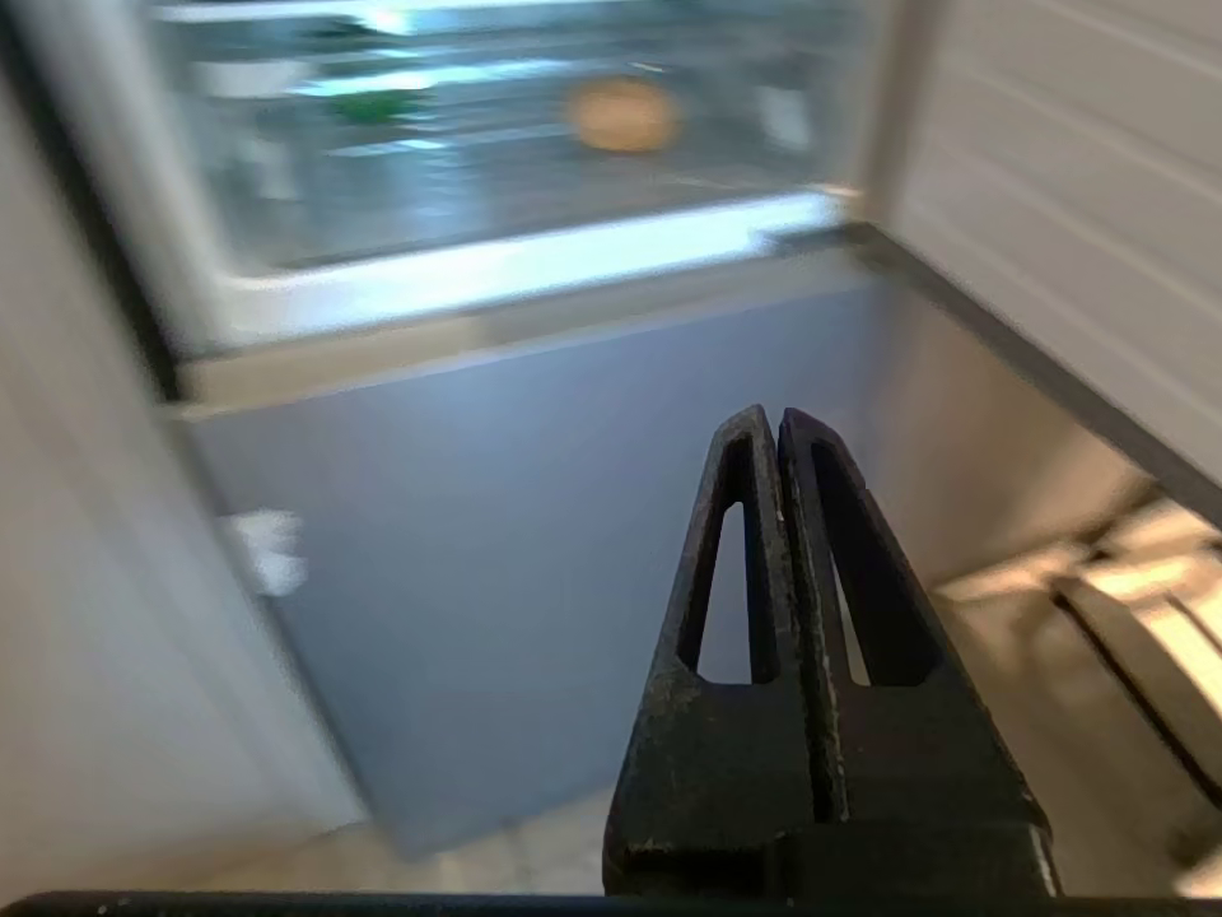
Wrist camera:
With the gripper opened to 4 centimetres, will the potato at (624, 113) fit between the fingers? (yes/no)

No

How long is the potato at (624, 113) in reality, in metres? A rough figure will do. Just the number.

0.09

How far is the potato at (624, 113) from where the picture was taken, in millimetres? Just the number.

626

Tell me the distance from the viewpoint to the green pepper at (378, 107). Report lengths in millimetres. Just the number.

548

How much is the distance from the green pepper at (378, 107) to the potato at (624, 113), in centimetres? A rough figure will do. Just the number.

18

